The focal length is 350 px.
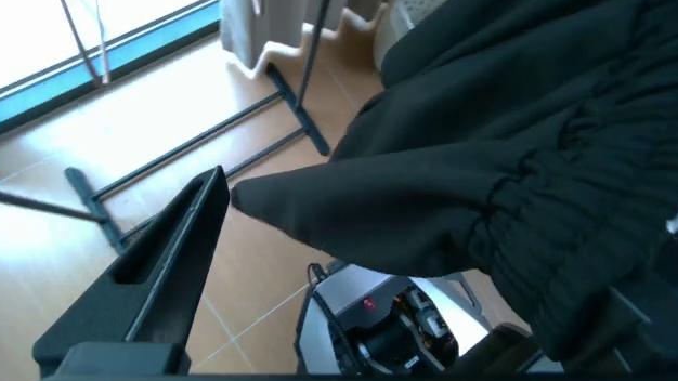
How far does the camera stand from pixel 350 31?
1445mm

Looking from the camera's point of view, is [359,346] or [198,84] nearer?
[359,346]

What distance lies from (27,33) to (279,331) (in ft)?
3.911

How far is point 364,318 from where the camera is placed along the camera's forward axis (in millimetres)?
1008

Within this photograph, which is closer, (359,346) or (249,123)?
(359,346)

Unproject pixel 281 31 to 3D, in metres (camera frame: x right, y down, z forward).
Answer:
(-0.195, -0.533, 1.185)

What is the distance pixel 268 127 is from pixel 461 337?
96.1 cm

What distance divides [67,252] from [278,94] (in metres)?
0.884

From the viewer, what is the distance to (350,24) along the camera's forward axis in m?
1.451

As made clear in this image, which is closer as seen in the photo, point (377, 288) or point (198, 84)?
point (377, 288)

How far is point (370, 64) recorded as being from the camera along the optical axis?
1.437m

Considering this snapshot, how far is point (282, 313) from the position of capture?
1.204 meters

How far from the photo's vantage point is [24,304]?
1.064 metres

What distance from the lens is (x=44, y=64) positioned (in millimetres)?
1142

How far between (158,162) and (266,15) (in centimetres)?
61.0

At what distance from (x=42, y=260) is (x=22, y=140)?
16.15 inches

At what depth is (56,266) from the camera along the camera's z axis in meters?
1.101

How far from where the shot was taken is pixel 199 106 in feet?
4.196

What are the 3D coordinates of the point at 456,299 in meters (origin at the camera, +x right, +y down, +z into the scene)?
(0.356, 0.330, 1.073)

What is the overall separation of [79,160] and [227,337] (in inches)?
30.50

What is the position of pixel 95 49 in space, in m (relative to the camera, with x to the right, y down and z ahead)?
(-0.817, -0.476, 1.171)
